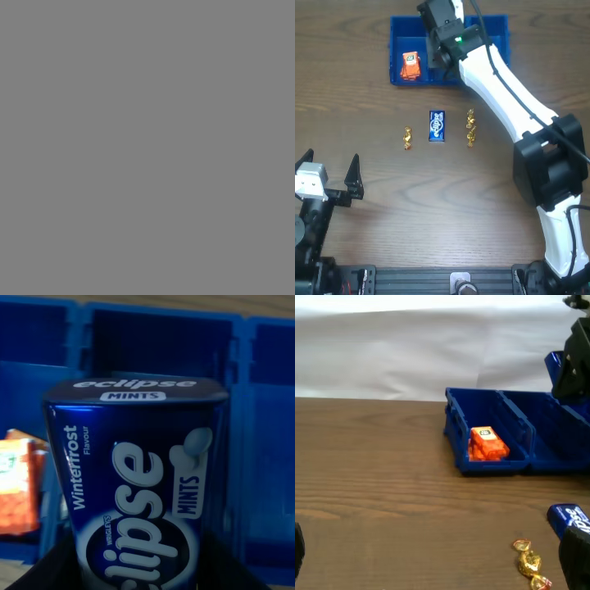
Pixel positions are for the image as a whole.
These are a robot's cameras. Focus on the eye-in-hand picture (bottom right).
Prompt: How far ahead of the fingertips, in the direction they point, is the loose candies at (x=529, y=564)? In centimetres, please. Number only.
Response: 12.3

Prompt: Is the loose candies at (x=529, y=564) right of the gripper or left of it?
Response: right

